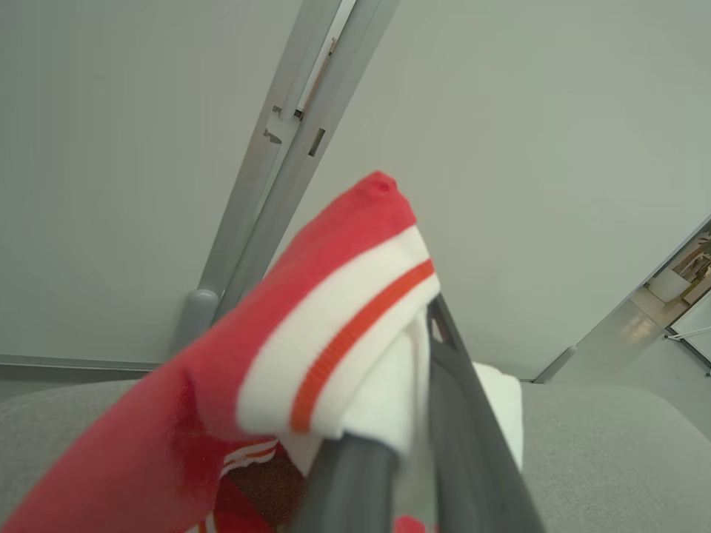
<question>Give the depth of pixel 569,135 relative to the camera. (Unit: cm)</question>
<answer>53.5</answer>
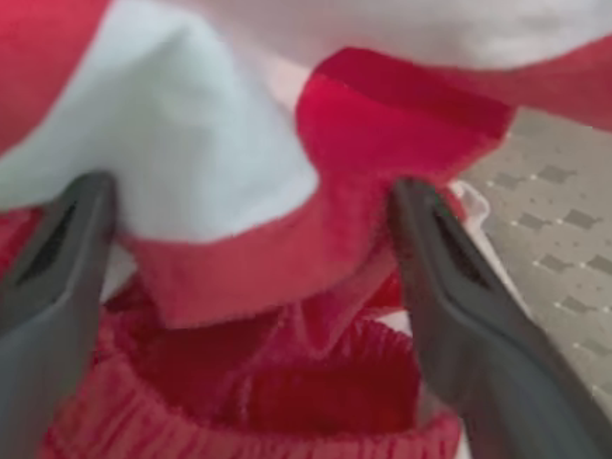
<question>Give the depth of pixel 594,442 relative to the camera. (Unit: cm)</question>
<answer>7.1</answer>
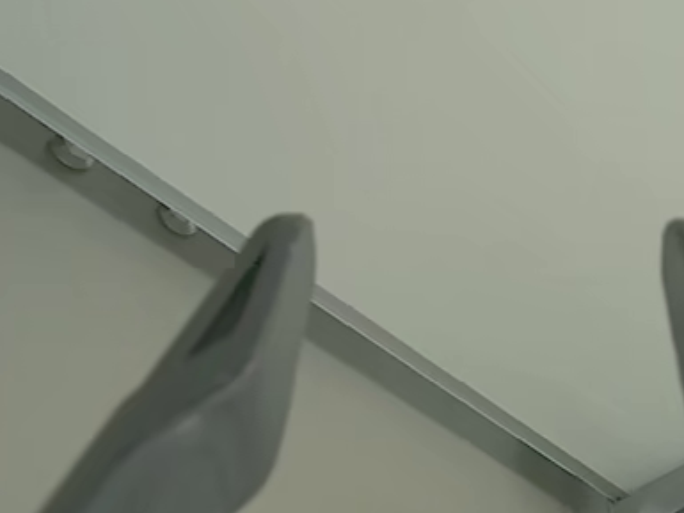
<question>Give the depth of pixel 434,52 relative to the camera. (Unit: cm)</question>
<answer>61.5</answer>
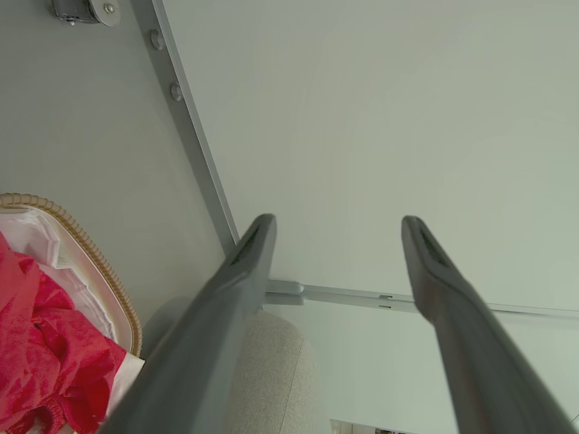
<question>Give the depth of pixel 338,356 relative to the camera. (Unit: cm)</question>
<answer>113.5</answer>
